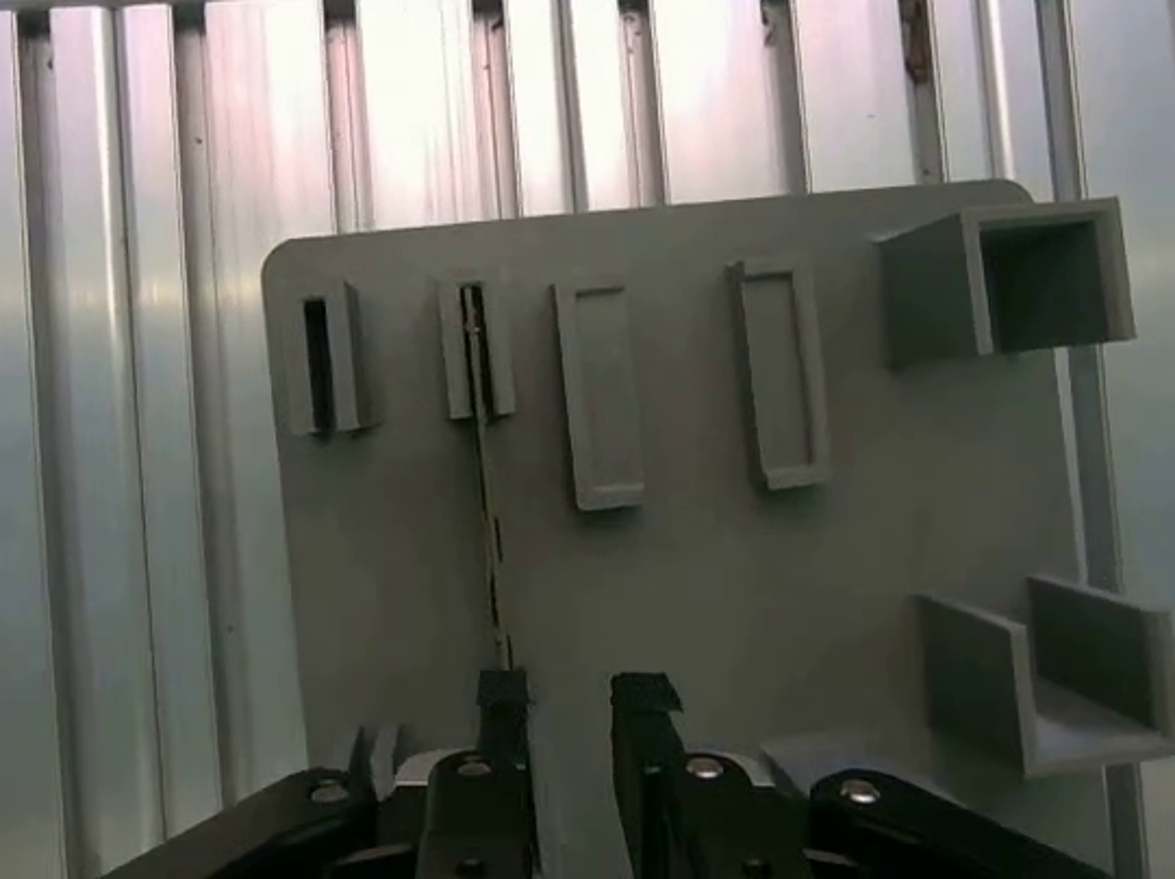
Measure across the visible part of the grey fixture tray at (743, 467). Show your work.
Real size ≈ 20.5 cm
Edges: (293, 580), (1070, 514)
Apparent size = sqrt((1070 - 293)^2 + (580 - 514)^2) = 780 px
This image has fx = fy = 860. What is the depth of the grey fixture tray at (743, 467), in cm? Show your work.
Distance from the camera = focal length * real size / apparent size = 860 * 20.5 / 780 = 22.6 cm
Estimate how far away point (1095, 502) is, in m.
0.237
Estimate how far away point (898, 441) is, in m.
0.226
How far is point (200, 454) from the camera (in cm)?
22.4
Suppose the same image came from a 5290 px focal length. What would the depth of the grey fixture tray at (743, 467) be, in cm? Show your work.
Distance from the camera = focal length * real size / apparent size = 5290 * 20.5 / 780 = 139.0 cm
